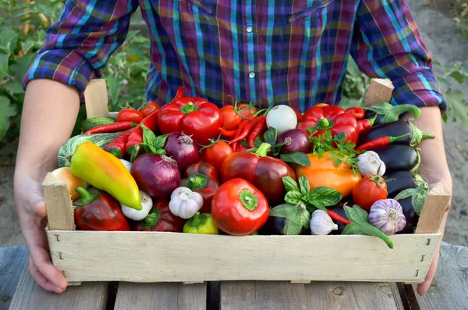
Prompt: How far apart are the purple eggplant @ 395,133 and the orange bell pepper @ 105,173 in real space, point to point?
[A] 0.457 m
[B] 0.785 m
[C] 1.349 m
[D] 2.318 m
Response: A

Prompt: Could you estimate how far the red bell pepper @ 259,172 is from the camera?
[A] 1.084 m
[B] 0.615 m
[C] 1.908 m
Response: A

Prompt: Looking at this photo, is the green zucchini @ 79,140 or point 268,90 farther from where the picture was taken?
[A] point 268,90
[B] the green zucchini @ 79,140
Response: A

